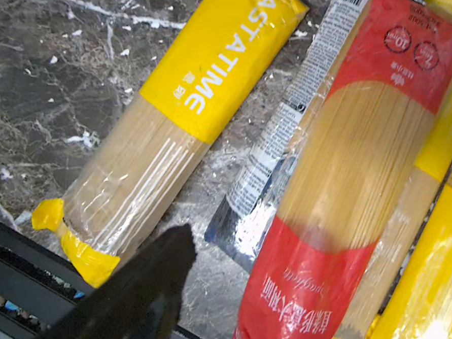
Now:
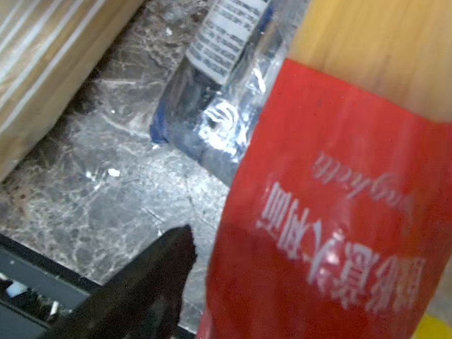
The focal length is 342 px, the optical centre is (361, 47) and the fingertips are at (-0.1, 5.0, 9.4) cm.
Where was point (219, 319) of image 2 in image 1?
[242, 336]
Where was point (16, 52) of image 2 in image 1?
[143, 198]
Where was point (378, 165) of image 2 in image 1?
[308, 273]
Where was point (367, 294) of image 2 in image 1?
[300, 325]
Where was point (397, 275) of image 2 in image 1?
[314, 318]
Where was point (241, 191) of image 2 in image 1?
[254, 280]
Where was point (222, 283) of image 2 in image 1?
[244, 320]
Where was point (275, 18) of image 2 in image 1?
[272, 186]
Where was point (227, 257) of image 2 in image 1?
[247, 309]
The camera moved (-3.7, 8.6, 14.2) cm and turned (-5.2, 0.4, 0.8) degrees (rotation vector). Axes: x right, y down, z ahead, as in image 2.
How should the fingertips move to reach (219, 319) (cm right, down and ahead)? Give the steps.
In image 1: (242, 336)
Lens distortion: small, but non-square pixels can throw off triangulation
Depth by eye ≈ 8.5 cm
Right of the camera ≈ -3.5 cm
Down from the camera ≈ 6.3 cm
Offset = (right, down, depth) − fingertips = (-3.5, 6.3, 8.5) − (-0.1, 5.0, 9.4) = (-3.4, 1.3, -0.9) cm
Between the fingers? maybe
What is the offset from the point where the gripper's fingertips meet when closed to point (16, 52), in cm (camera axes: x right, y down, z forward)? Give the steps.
In image 1: (143, 198)
Lens distortion: small
Without the rotation = (143, 198) rotated by (5.2, -0.4, -0.8) degrees = (149, 166)
Disparity in x = 149 − 16 = 133 px
Pixels from centre = 149 − 361 = -212 px
Depth = (focal length × move right − pixels from centre × move ahead) ÷ disparity = (342 × (-3.7) − (-212) × 14.2) ÷ 133 = (-1265.4 − (-3010.4)) ÷ 133 = 1745 ÷ 133 = 13.1 cm
Right of the camera = (x − centre x) × depth ÷ focal length = (16 − 361) × 13.1 ÷ 342 = -13.2 cm
Down from the camera = (y − centre y) × depth ÷ focal length = (52 − 47) × 13.1 ÷ 342 = 0.2 cm
Offset = (right, down, depth) − fingertips = (-13.2, 0.2, 13.1) − (-0.1, 5.0, 9.4) = (-13.1, -4.8, 3.7) cm
Between the fingers? no
